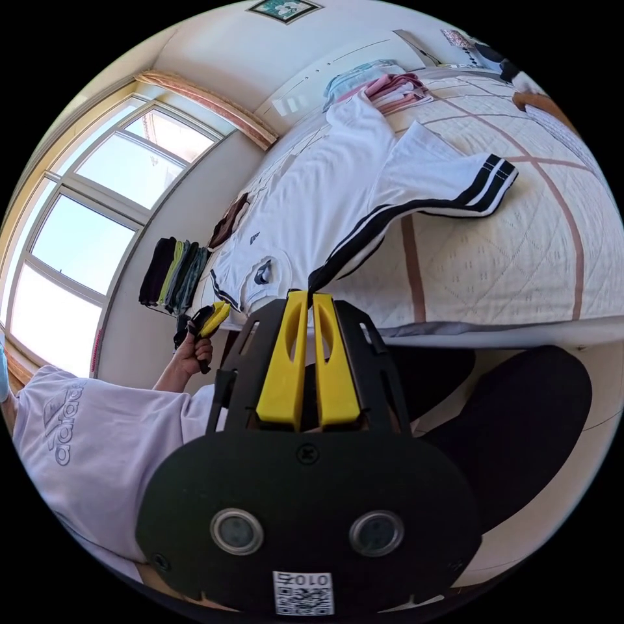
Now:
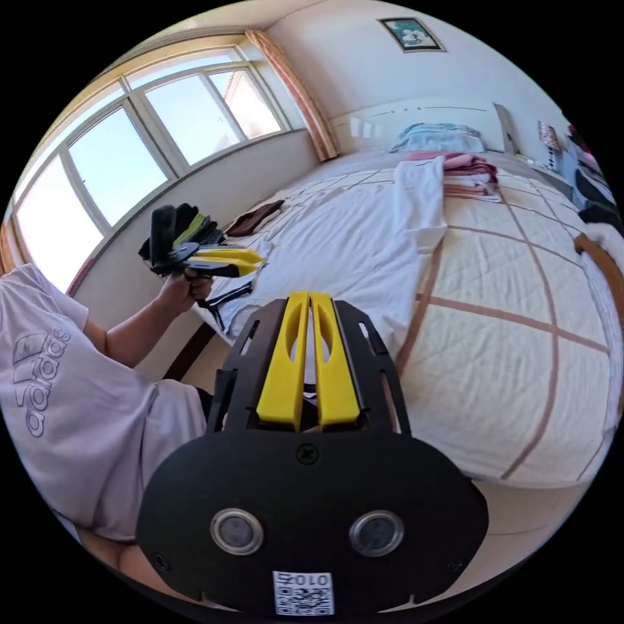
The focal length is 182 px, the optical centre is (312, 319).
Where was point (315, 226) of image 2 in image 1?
[283, 192]
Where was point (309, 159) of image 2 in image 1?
[253, 153]
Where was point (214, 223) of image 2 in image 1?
[195, 244]
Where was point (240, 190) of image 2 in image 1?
[204, 208]
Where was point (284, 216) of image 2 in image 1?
[253, 204]
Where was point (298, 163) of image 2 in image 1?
[244, 161]
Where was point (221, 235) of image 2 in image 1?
[206, 251]
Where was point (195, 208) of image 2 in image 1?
[172, 239]
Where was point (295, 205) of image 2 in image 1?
[259, 191]
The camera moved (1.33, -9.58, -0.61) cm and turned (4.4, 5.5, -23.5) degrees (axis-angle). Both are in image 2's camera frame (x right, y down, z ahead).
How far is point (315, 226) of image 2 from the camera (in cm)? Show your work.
Match in image 1: (283, 192)
Lens distortion: too large to triangulate
Estimated depth ≈ 57.6 cm
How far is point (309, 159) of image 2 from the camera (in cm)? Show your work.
Match in image 1: (253, 153)
Lens distortion: too large to triangulate
Estimated depth ≈ 186.9 cm
